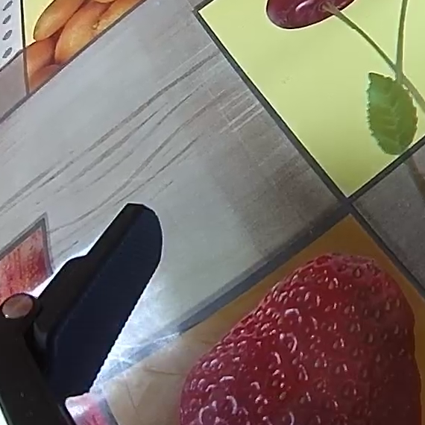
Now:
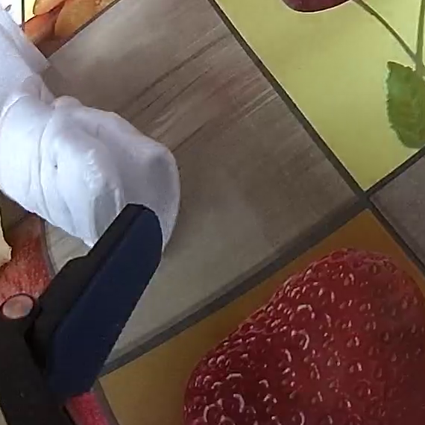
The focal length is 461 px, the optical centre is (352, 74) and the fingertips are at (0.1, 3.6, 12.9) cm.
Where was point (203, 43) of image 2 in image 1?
[195, 62]
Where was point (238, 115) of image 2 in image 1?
[227, 129]
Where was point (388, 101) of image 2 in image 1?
[369, 110]
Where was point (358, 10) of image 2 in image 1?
[340, 25]
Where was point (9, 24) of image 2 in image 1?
[10, 49]
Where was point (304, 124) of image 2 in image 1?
[289, 136]
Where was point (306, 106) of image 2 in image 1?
[291, 118]
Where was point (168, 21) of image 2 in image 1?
[161, 42]
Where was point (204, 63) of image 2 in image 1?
[195, 81]
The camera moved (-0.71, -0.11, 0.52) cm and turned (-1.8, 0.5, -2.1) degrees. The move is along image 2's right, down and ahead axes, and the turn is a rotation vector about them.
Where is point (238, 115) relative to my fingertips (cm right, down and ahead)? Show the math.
Match in image 1: (227, 129)
Lens distortion: too large to triangulate
Depth by eye: about 15.0 cm
Right of the camera = (x - centre x) * depth / focal length = (238 - 352) * 15.0 / 461 = -3.7 cm
Down from the camera = (y - centre y) * depth / focal length = (115 - 74) * 15.0 / 461 = 1.3 cm
From the fingertips = (right, down, depth) - fingertips = (-3.7, 1.3, 15.0) - (0.1, 3.6, 12.9) = (-3.8, -2.3, 2.1) cm
Would the fingertips close on that exact spot? no
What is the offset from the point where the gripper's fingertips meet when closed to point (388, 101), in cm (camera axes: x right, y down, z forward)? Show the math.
Match in image 1: (369, 110)
Lens distortion: small
Without the rotation = (369, 110) rotated by (1.8, -0.5, 2.1) degrees = (364, 96)
Disparity in x = 364 - 388 = -24 px
Pixels from centre = 364 - 352 = 12 px
Depth = (focal length * move right - pixels from centre * move ahead) / disparity = (461 * (-0.71) - 12 * 0.52) / (-24) = (-327.31 - 6.24) / (-24) = -333.55 / (-24) = 13.9 cm
Right of the camera = (x - centre x) * depth / focal length = (388 - 352) * 13.9 / 461 = 1.1 cm
Down from the camera = (y - centre y) * depth / focal length = (101 - 74) * 13.9 / 461 = 0.8 cm
From the fingertips = (right, down, depth) - fingertips = (1.1, 0.8, 13.9) - (0.1, 3.6, 12.9) = (1.0, -2.8, 1.0) cm
Would the fingertips close on that exact spot? no
